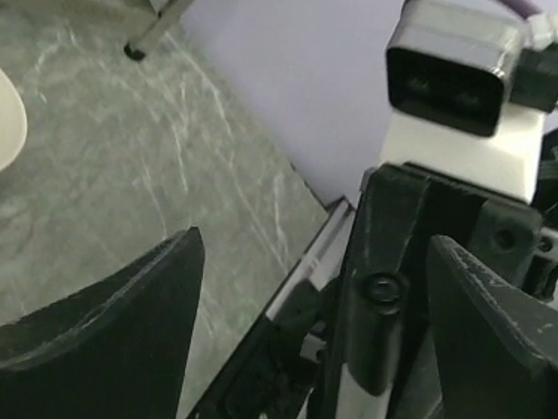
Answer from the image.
1. Could you estimate how far the spot at pixel (530, 166) is from the camera, in cm?
20.1 cm
2. Could you estimate how far the spot at pixel (375, 111) is from the camera, in cm?
74.0 cm
3. Could you estimate how far the spot at pixel (505, 105) is from the camera, in cm?
19.1 cm
4. Could you estimate how far the spot at pixel (115, 155) is from the camera, in cm?
55.1 cm
5. Could you estimate how far the spot at pixel (339, 69) is from the camera, in cm?
73.2 cm
6. Could you estimate how far the spot at pixel (234, 109) is from the camera, in cm?
72.5 cm
